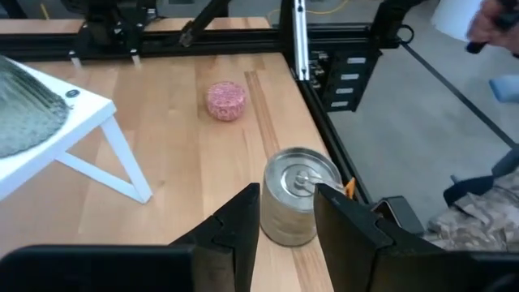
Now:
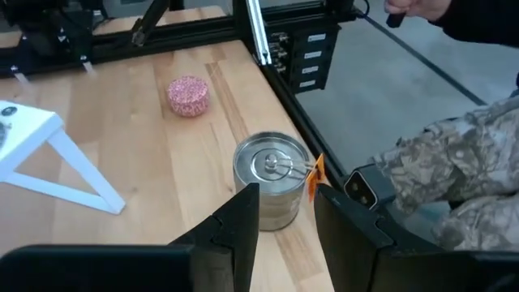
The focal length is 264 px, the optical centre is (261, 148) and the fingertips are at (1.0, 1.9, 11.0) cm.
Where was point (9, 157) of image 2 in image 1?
[66, 137]
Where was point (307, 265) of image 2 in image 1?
[321, 287]
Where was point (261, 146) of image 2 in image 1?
[293, 161]
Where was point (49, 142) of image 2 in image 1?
[101, 127]
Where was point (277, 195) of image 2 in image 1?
[303, 212]
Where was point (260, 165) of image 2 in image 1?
[290, 180]
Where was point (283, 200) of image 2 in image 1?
[306, 218]
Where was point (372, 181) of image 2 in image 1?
[399, 212]
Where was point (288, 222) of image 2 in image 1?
[307, 241]
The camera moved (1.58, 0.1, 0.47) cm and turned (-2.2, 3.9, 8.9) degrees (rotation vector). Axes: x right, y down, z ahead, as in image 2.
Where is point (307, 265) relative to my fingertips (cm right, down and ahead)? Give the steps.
Match in image 1: (321, 287)
Lens distortion: small
Without the rotation = (321, 287) rotated by (2.2, -3.9, -8.9) degrees = (321, 263)
Parallax in x = 321 - 307 = 14 px
Pixels from centre = 321 - 261 = 60 px
Depth = (focal length · move right - pixels from centre · move ahead) / parallax = (264 · 1.58 - 60 · 0.47) / 14 = (417.12 - 28.2) / 14 = 388.92 / 14 = 27.8 cm
Right of the camera = (x - centre x) · depth / focal length = (307 - 261) · 27.8 / 264 = 4.8 cm
Down from the camera = (y - centre y) · depth / focal length = (265 - 148) · 27.8 / 264 = 12.3 cm
From the fingertips = (right, down, depth) - fingertips = (4.8, 12.3, 27.8) - (1.0, 1.9, 11.0) = (3.8, 10.4, 16.8) cm
Between the fingers? no
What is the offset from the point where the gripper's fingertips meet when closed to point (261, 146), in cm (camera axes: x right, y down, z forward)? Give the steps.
Match in image 1: (293, 161)
Lens distortion: small
Without the rotation = (293, 161) rotated by (2.2, -3.9, -8.9) degrees = (276, 147)
Parallax in x = 276 - 261 = 15 px
Pixels from centre = 276 - 261 = 15 px
Depth = (focal length · move right - pixels from centre · move ahead) / parallax = (264 · 1.58 - 15 · 0.47) / 15 = (417.12 - 7.05) / 15 = 410.07 / 15 = 27.3 cm
Right of the camera = (x - centre x) · depth / focal length = (261 - 261) · 27.3 / 264 = 0.0 cm
Down from the camera = (y - centre y) · depth / focal length = (146 - 148) · 27.3 / 264 = -0.2 cm
From the fingertips = (right, down, depth) - fingertips = (0.0, -0.2, 27.3) - (1.0, 1.9, 11.0) = (-1.0, -2.1, 16.3) cm
Between the fingers? no
